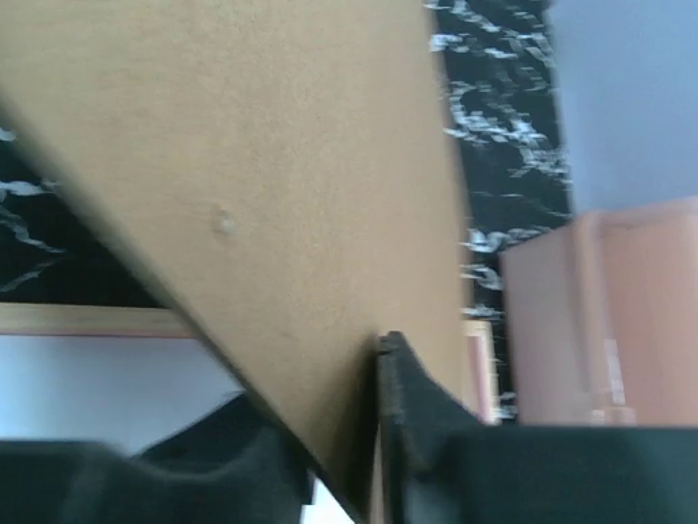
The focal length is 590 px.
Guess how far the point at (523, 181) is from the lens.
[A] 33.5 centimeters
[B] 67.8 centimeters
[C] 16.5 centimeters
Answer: B
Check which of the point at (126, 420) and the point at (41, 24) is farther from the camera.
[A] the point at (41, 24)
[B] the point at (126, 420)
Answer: B
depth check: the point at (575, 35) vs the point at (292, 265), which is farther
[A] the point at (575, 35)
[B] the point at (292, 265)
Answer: A
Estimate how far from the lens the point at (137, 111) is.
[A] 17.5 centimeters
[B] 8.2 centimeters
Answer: B
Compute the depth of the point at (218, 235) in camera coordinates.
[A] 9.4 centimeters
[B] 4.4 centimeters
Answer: A
